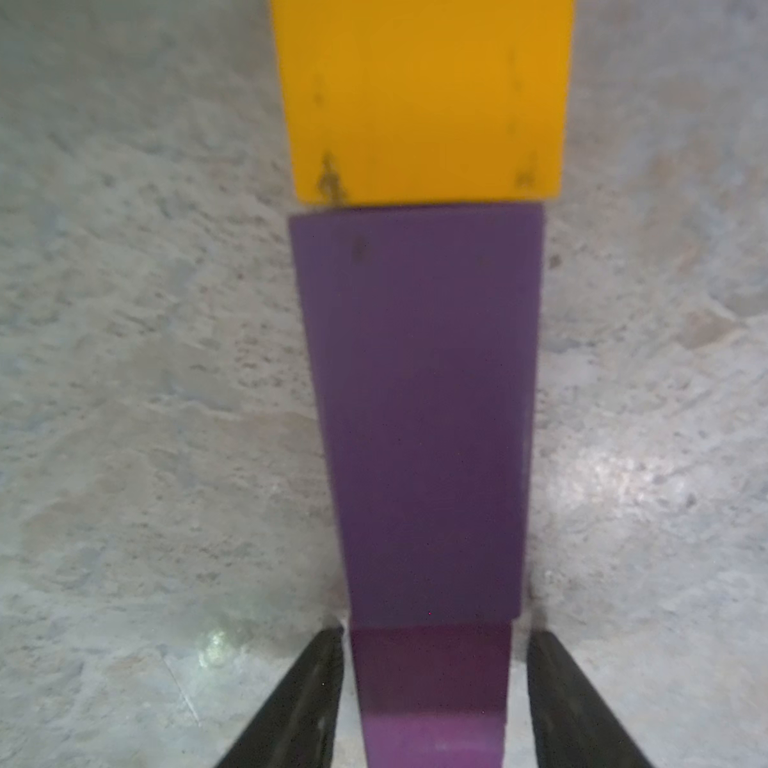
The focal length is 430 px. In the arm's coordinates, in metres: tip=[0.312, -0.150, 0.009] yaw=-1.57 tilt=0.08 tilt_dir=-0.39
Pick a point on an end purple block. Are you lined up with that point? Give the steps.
End purple block: at (432, 690)
Where the gripper would land: (437, 647)
Offset right in the image ≈ -0.001 m
Offset up in the image ≈ 0.007 m (as if seen from straight overhead; perspective puts the point's pixel below the landing spot)
Image right, in the arm's axes = (cos(yaw), sin(yaw)) = (cos(-1.57), sin(-1.57)) = (0.001, -1.000)
Image up, in the arm's axes = (-sin(yaw), cos(yaw)) = (1.000, 0.001)
Move = offset right × image right + offset up × image up = -0.001 × (0.001, -1.000) + 0.007 × (1.000, 0.001) = (0.007, 0.001) m
New position = tip + move = (0.312, -0.150) + (0.007, 0.001) = (0.319, -0.149) m
Length of the move = √(0.007² + 0.001²) = 0.007 m
Lined up (within 0.02 m)? 0.007 < 0.02, so yes
